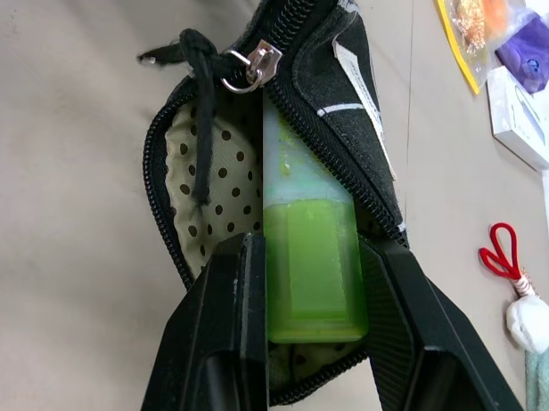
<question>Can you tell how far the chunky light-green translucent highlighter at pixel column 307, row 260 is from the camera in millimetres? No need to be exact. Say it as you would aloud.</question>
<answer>Eighty-five millimetres</answer>
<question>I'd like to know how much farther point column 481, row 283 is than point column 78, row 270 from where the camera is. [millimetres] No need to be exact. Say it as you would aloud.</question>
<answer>Two hundred twenty-nine millimetres</answer>
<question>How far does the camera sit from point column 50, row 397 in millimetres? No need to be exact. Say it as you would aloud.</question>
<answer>One hundred twenty-four millimetres</answer>
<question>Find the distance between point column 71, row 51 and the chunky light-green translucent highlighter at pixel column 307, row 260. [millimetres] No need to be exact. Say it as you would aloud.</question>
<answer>One hundred forty-two millimetres</answer>
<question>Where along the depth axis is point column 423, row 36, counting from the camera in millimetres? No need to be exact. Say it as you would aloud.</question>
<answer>Three hundred eighty-eight millimetres</answer>
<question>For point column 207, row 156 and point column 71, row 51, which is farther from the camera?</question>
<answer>Point column 71, row 51</answer>
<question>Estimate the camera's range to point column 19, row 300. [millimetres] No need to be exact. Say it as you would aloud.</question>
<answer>One hundred twenty-four millimetres</answer>
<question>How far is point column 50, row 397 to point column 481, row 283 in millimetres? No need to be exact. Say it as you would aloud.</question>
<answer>Three hundred eighty-one millimetres</answer>
